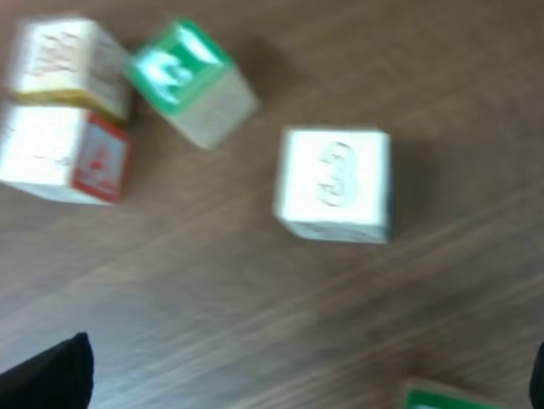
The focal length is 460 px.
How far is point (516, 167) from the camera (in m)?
0.162
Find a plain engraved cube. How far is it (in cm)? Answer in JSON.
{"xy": [334, 180], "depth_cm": 14.3}
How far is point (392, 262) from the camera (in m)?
0.161
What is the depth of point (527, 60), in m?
0.173
